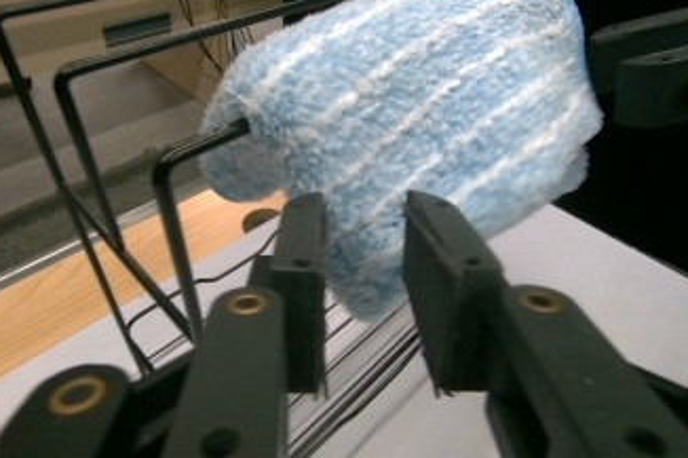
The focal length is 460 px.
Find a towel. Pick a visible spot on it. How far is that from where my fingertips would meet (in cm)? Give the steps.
Where the fingertips would meet: pixel (356, 235), depth ~ 11.4 cm
Towel: pixel (421, 93), depth ~ 13.2 cm
Forward = object depth - fingertip depth = 13.2 - 11.4 = 1.8 cm
Right of the fingertips ~ 2.0 cm
Down from the fingertips ~ -3.9 cm
Distance = sqrt(forward**2 + right**2 + down**2) = sqrt(1.8**2 + 2.0**2 + (-3.9)**2) = 4.7 cm
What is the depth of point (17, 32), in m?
1.135
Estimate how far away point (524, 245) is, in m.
0.466
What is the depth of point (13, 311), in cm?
38.2
